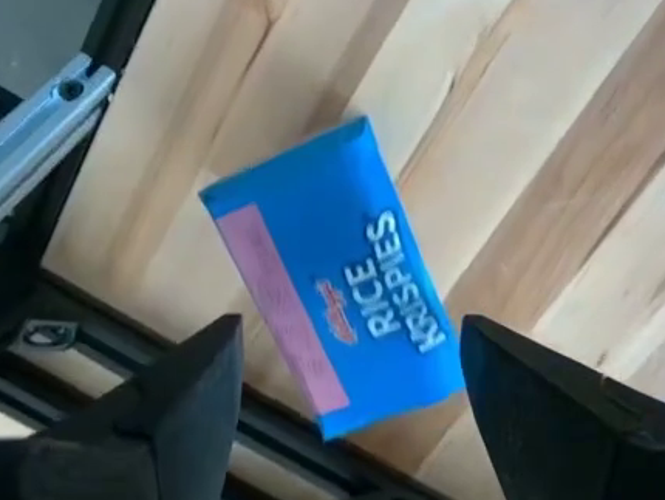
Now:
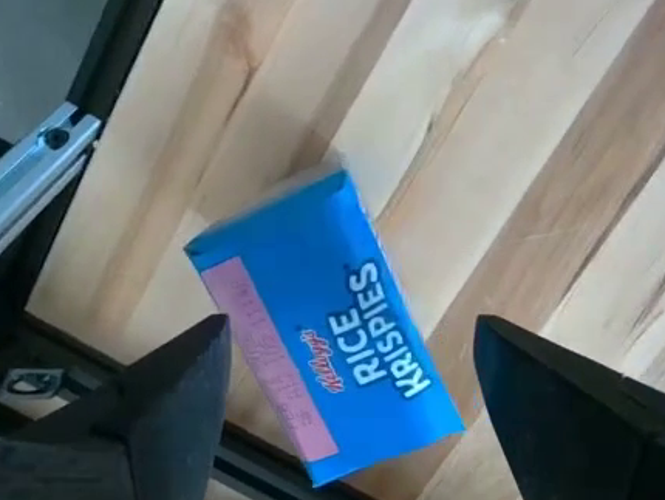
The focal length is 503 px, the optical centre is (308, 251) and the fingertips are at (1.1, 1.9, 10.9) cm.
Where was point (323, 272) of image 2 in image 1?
[339, 222]
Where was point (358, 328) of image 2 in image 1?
[373, 280]
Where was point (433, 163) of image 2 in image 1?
[456, 120]
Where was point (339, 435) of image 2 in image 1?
[350, 387]
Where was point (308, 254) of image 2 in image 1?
[325, 202]
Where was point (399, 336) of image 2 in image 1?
[415, 289]
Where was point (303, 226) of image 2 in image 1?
[321, 174]
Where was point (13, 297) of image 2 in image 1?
[29, 250]
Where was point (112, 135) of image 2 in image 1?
[127, 88]
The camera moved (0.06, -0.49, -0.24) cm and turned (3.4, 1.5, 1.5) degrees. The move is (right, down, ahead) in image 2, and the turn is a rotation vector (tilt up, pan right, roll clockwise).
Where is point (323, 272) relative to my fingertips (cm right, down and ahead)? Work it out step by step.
Match in image 1: (339, 222)
Lens distortion: small
With the camera's turn undone = (339, 222) rotated by (-3.4, -1.5, -1.5) degrees = (325, 251)
Disparity in y = 251 - 272 = -21 px
Pixels from centre = 251 - 251 = 0 px
Depth = (focal length × move down - pixels from centre × move ahead) / disparity = (503 × (-0.49) - 0 × (-0.24)) / (-21) = (-246.47 - 0) / (-21) = -246.47 / (-21) = 11.7 cm
Right of the camera = (x - centre x) × depth / focal length = (323 - 308) × 11.7 / 503 = 0.3 cm
Down from the camera = (y - centre y) × depth / focal length = (272 - 251) × 11.7 / 503 = 0.5 cm
From the fingertips = (right, down, depth) - fingertips = (0.3, 0.5, 11.7) - (1.1, 1.9, 10.9) = (-0.8, -1.4, 0.8) cm
Would the fingertips close on that exact spot? maybe
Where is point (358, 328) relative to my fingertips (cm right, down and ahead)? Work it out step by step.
Match in image 1: (373, 280)
Lens distortion: small
With the camera's turn undone = (373, 280) rotated by (-3.4, -1.5, -1.5) degrees = (361, 308)
Disparity in y = 308 - 328 = -20 px
Pixels from centre = 308 - 251 = 57 px
Depth = (focal length × move down - pixels from centre × move ahead) / disparity = (503 × (-0.49) - 57 × (-0.24)) / (-20) = (-246.47 - (-13.68)) / (-20) = -232.79 / (-20) = 11.6 cm
Right of the camera = (x - centre x) × depth / focal length = (358 - 308) × 11.6 / 503 = 1.2 cm
Down from the camera = (y - centre y) × depth / focal length = (328 - 251) × 11.6 / 503 = 1.8 cm
From the fingertips = (right, down, depth) - fingertips = (1.2, 1.8, 11.6) - (1.1, 1.9, 10.9) = (0.1, -0.1, 0.7) cm
Would the fingertips close on that exact spot? maybe
